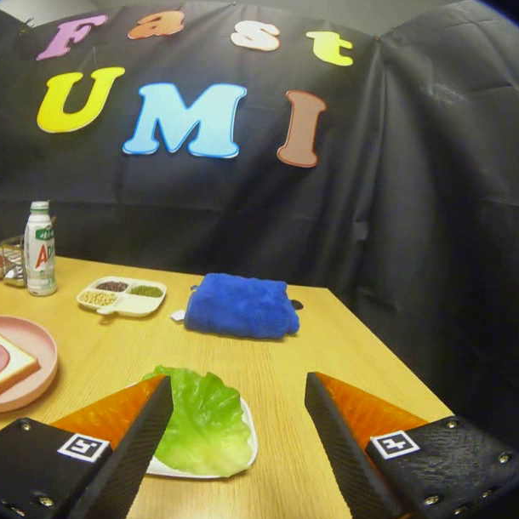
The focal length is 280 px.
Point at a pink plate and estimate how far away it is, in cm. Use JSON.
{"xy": [19, 331], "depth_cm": 30.1}
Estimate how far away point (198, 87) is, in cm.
71.0
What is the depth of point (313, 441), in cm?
22.6
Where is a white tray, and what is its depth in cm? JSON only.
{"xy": [134, 305], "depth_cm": 47.8}
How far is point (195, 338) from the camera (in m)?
0.431
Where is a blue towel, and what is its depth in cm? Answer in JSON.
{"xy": [239, 307], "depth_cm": 45.9}
